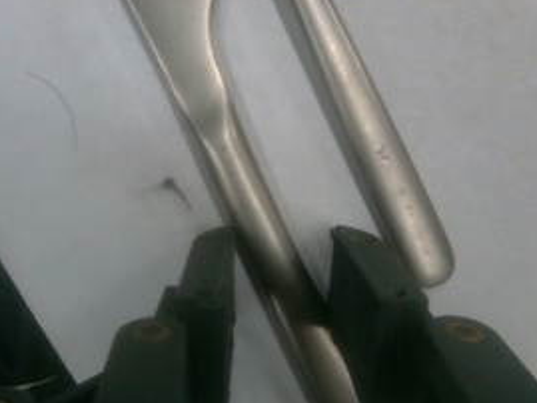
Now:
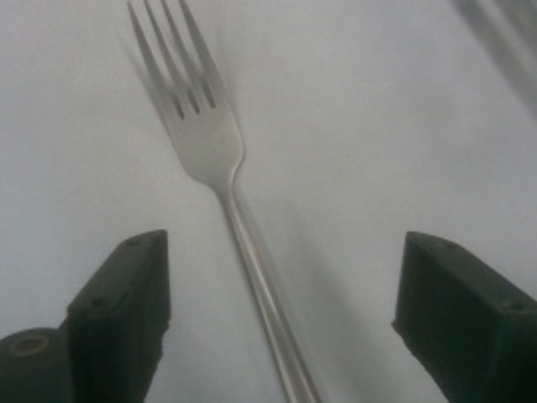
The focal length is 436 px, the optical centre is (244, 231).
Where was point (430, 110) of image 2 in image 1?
out of view
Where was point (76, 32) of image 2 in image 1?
out of view
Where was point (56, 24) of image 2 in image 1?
out of view
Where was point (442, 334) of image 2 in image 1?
on the gripper
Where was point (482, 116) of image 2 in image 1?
out of view
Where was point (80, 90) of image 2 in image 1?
out of view
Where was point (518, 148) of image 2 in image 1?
out of view
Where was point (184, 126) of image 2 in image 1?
out of view
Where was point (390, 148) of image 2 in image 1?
out of view
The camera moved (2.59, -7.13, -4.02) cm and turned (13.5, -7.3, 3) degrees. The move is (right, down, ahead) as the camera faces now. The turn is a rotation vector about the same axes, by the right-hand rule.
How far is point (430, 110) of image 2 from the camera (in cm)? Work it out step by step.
Match in image 1: out of view, so can't triangulate
Depth by eye ~ 15.3 cm
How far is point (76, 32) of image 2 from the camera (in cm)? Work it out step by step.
Match in image 1: out of view, so can't triangulate
Depth by eye ~ 16.6 cm
